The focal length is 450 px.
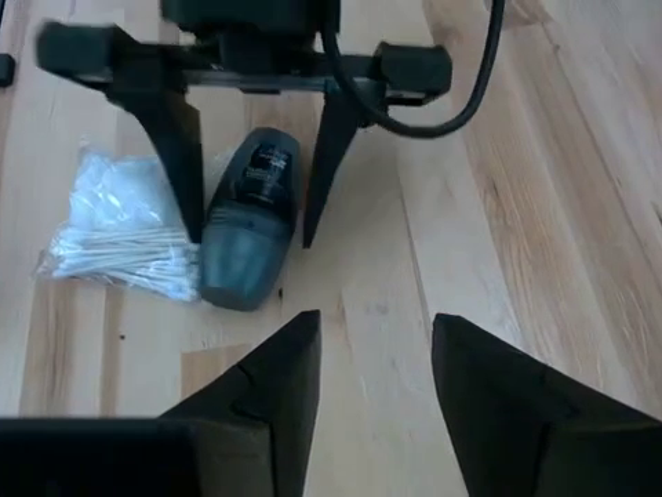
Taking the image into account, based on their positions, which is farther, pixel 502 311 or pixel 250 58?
pixel 502 311

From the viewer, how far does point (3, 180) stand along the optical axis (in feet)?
0.953

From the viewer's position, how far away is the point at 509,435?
0.068 m

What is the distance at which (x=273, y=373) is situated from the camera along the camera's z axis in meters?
0.072

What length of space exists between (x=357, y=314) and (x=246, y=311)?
0.191 ft

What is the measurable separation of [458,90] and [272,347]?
10.17 inches

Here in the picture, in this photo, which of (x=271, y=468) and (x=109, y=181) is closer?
(x=271, y=468)

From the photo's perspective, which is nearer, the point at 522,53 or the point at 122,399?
the point at 122,399

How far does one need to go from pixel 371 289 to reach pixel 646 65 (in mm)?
234

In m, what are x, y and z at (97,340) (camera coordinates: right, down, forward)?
(-0.127, 0.050, 0.243)

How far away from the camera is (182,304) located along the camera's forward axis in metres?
0.248

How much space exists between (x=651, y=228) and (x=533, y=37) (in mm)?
150

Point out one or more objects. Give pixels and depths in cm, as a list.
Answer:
- dark grey stick-shaped toiletry (246, 227): 21.7 cm

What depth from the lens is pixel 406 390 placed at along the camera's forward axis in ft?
0.725

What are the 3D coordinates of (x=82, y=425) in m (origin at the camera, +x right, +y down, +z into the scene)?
(-0.020, 0.014, 0.035)

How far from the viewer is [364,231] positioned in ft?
0.841

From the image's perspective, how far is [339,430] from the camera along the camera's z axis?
21.6 cm

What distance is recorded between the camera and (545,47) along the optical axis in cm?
29.9
